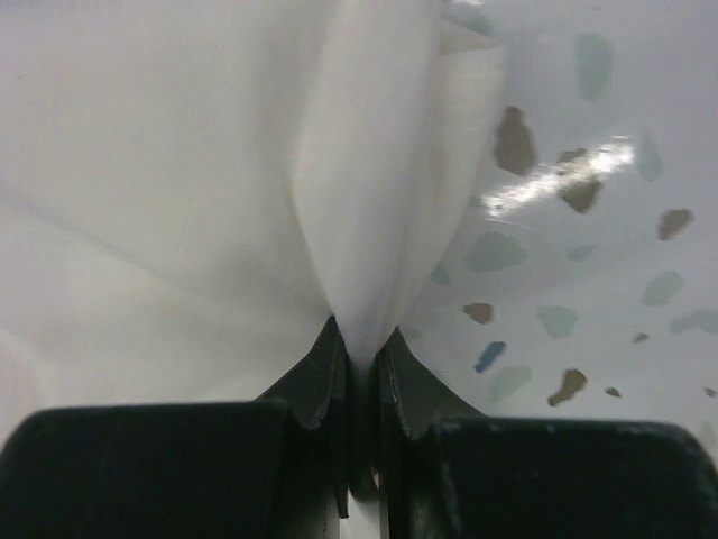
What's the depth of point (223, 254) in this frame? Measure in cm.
13.7 cm
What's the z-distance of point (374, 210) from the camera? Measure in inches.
4.9 in
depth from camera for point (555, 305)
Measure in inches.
6.1 in
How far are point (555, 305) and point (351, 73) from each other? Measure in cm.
10.3 cm
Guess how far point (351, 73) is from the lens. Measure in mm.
112 mm
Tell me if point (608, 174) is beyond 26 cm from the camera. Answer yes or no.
No
